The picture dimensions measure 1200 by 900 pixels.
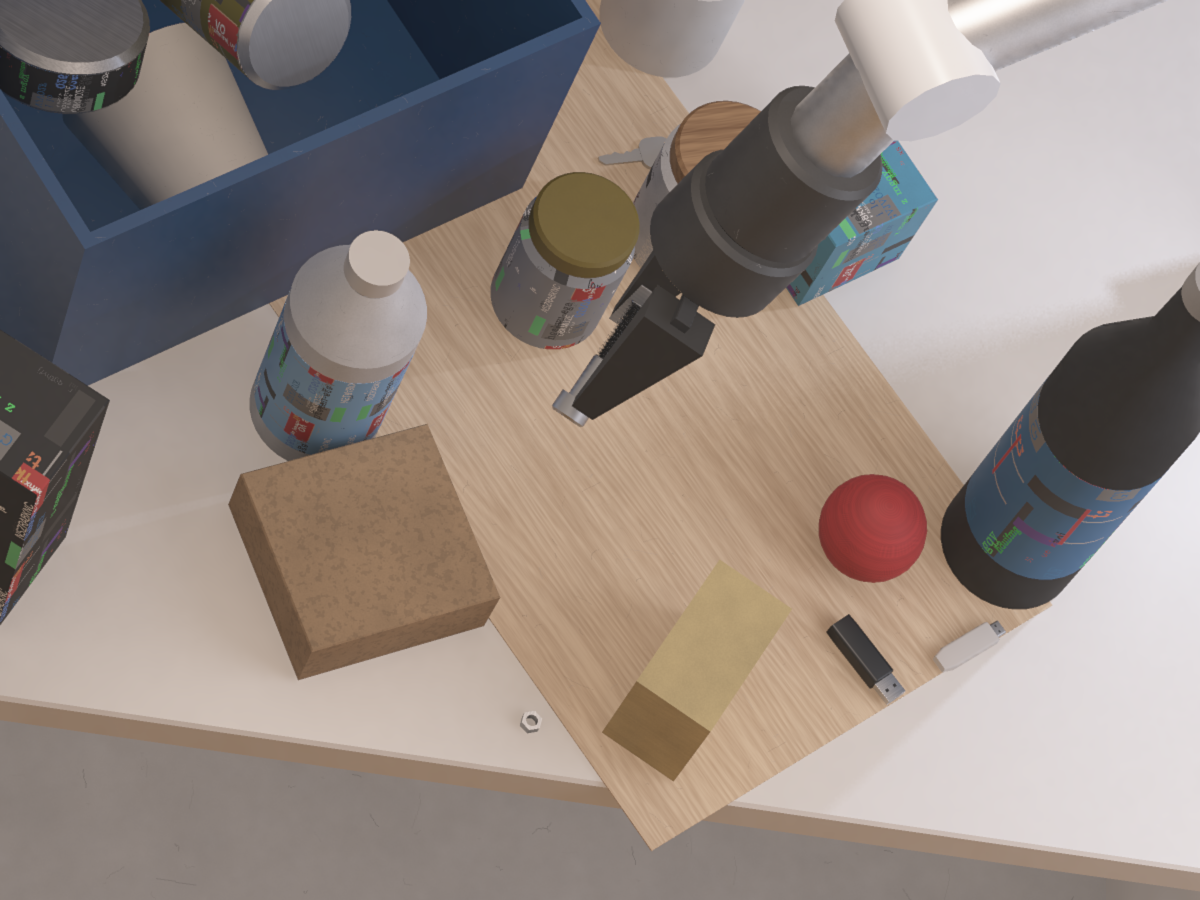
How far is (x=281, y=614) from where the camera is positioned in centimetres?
198.6

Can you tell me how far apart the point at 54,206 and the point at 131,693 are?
0.824 feet

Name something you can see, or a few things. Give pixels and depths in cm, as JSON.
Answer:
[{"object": "bottle", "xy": [339, 348], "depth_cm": 193.8}, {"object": "ball", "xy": [872, 528], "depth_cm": 204.9}]

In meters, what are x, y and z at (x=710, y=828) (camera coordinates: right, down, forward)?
(0.075, 0.256, 2.689)

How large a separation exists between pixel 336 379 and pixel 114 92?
0.597 ft

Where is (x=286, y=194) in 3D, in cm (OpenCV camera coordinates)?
(-15.4, -12.6, 195.8)

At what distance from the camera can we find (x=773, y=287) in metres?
1.835

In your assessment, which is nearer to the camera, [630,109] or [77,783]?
[630,109]

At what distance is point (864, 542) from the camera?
80.74 inches

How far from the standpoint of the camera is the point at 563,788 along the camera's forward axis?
201.4 cm

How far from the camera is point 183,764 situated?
8.575ft

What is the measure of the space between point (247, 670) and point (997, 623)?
1.320ft

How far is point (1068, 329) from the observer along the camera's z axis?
2199mm

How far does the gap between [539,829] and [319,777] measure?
0.497ft

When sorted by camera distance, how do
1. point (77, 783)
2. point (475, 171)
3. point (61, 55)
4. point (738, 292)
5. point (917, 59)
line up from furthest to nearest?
point (77, 783), point (475, 171), point (61, 55), point (738, 292), point (917, 59)

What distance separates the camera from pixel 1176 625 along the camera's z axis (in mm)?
2133

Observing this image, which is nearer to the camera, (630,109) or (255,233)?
(255,233)

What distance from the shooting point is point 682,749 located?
198.7cm
